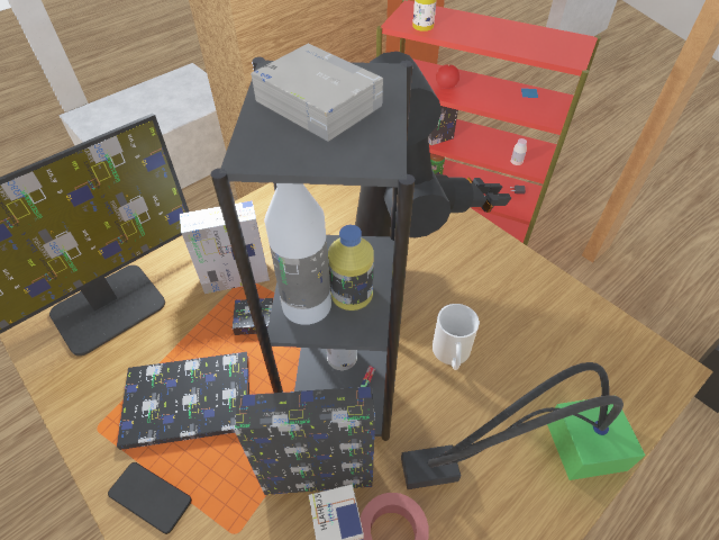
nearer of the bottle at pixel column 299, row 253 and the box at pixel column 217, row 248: The bottle
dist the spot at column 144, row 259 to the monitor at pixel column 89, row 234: 10 inches
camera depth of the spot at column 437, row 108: 33 inches
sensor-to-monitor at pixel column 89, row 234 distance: 41 inches
